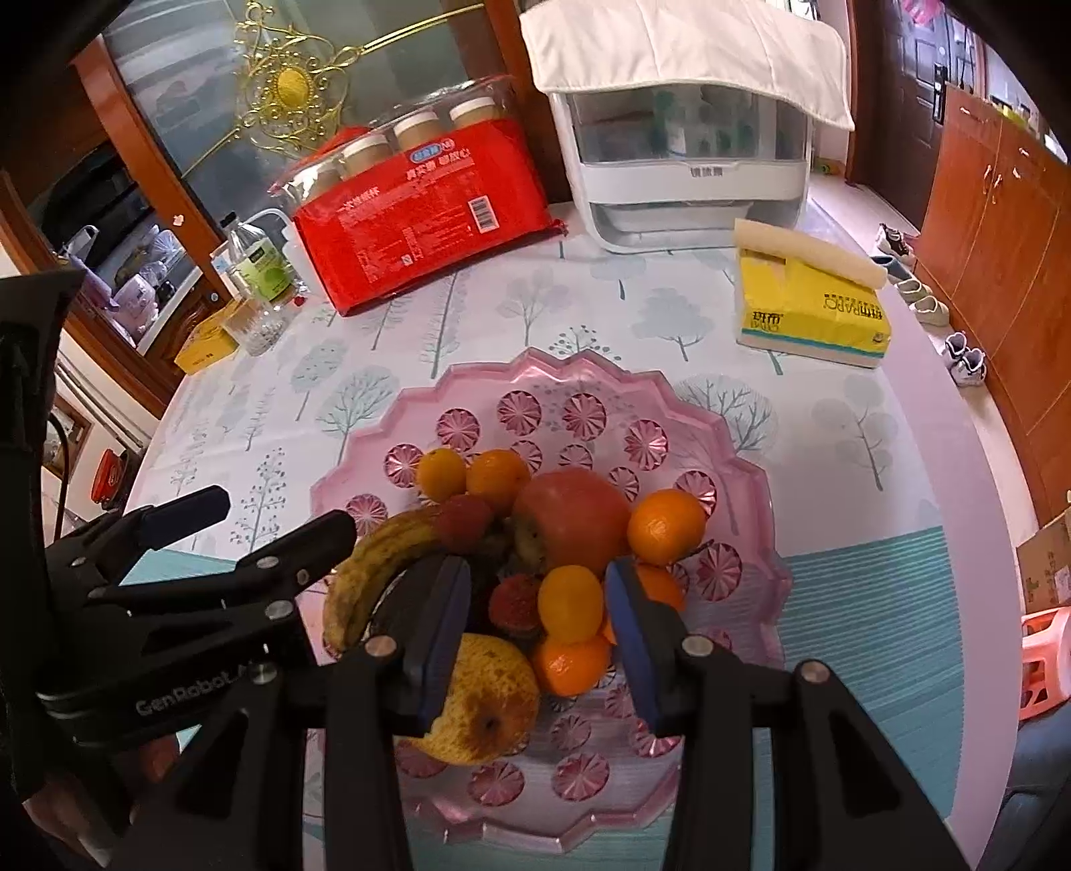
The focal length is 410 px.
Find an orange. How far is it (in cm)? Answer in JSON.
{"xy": [667, 524], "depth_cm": 18.4}
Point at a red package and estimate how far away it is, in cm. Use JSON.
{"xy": [462, 195], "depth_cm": 38.0}
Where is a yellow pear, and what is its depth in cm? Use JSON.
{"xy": [492, 697], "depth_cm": 15.5}
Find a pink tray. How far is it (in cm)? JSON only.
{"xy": [593, 769], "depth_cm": 15.2}
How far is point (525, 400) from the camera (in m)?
0.263
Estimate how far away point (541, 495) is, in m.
0.214
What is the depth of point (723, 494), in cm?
19.5
